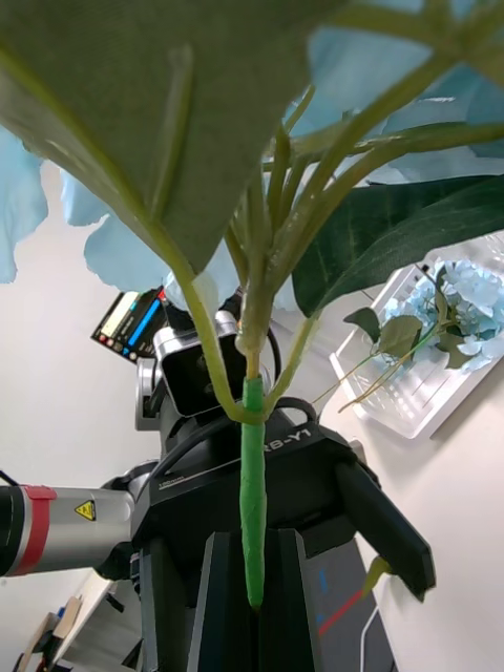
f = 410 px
Question: camera to the spot at 84,396 distance pls
Roughly is fine.
Answer: Close to 247 cm.

Question: camera to the spot at 179,311 distance pls
Roughly is fine.
Answer: Close to 19 cm.

Question: camera to the spot at 22,271 distance pls
Roughly is fine.
Answer: Close to 224 cm.

